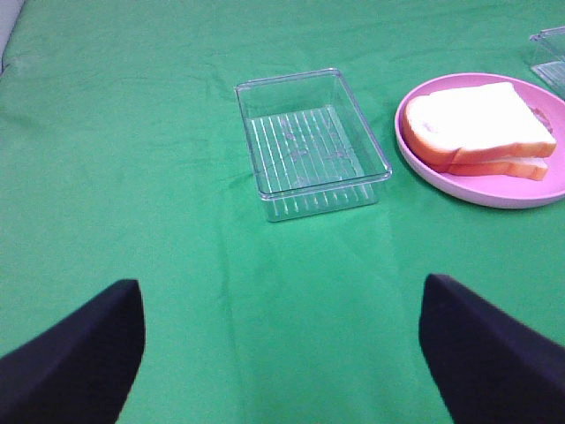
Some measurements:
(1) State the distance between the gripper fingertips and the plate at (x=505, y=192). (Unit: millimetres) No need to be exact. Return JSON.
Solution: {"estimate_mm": 417}
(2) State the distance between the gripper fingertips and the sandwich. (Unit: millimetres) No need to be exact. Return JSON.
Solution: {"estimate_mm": 401}
